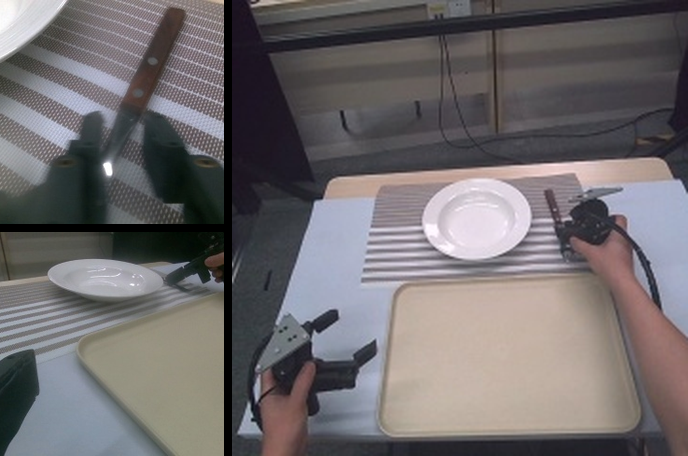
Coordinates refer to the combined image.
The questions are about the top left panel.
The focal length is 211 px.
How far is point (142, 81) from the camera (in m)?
0.127
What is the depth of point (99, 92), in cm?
12.9
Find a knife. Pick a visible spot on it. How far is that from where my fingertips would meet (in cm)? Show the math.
Where the fingertips would meet: pixel (119, 132), depth ≈ 11.2 cm
Knife: pixel (142, 79), depth ≈ 12.7 cm
Ahead = object depth − fingertip depth = 12.7 − 11.2 = 1.5 cm
Right of the fingertips ≈ 1.5 cm
Down from the fingertips ≈ -3.0 cm
Distance = √(ahead² + right² + down²) = √(1.5² + 1.5² + (-3.0)²) = 3.7 cm
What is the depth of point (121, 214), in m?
0.095
